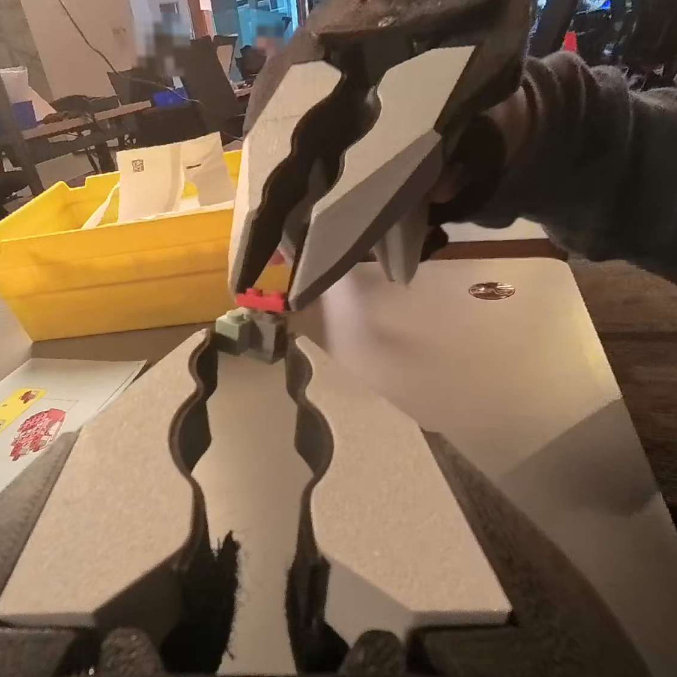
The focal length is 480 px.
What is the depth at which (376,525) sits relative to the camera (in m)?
0.075

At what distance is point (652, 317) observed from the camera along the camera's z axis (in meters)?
1.773

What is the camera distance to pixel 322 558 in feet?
0.225

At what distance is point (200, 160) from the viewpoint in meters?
0.477

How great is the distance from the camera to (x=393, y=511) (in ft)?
0.257

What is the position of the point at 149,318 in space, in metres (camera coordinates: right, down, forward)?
(-0.174, -0.017, 0.420)

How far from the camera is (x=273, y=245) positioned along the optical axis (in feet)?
0.517

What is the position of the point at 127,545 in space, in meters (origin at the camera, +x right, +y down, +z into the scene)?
(-0.031, 0.031, 0.065)

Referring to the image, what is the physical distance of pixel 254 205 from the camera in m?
0.149

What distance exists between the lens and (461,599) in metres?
0.066

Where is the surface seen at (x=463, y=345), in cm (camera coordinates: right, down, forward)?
(8.4, 0.8, 36.5)

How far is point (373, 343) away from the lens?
374 mm

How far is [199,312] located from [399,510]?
372 millimetres
